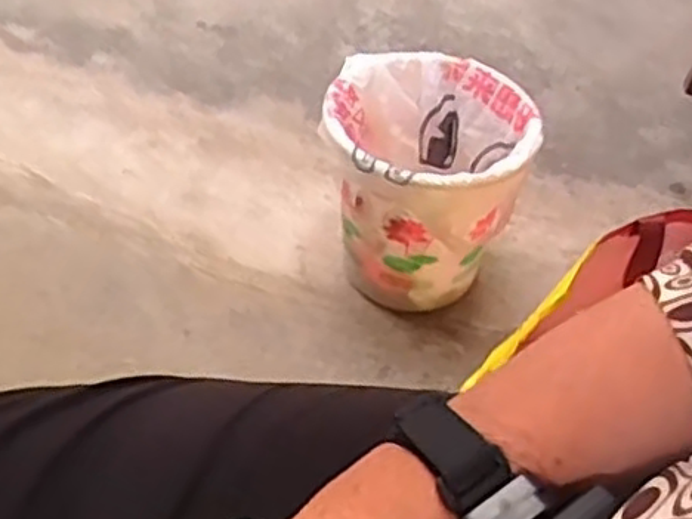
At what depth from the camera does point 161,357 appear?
975 mm

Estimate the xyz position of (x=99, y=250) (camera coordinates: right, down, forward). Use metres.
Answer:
(-0.296, -0.011, 1.093)

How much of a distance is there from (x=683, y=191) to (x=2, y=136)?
0.918 m

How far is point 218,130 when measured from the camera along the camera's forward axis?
1.265m

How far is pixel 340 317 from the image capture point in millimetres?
1041

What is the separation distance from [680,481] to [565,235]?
81.3 centimetres

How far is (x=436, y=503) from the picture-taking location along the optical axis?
0.315 meters

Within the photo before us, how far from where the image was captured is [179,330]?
101.2cm

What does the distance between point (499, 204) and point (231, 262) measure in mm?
349

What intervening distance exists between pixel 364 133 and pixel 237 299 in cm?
24.4

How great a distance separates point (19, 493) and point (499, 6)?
1.172m

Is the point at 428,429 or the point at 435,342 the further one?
the point at 435,342

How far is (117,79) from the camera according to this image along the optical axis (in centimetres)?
132.3

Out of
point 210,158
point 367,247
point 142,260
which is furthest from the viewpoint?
point 210,158

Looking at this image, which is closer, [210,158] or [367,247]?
[367,247]

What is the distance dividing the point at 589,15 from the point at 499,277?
1.701ft

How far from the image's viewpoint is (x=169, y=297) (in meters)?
1.049

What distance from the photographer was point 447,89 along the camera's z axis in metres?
1.007

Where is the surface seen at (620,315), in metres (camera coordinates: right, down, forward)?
(0.109, 0.022, 0.352)

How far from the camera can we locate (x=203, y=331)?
1.013 meters

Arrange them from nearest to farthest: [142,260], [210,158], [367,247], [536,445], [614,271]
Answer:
[536,445] → [614,271] → [367,247] → [142,260] → [210,158]

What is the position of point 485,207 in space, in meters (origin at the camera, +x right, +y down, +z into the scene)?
(0.143, -0.053, 0.905)

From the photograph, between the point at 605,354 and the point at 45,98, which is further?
the point at 45,98
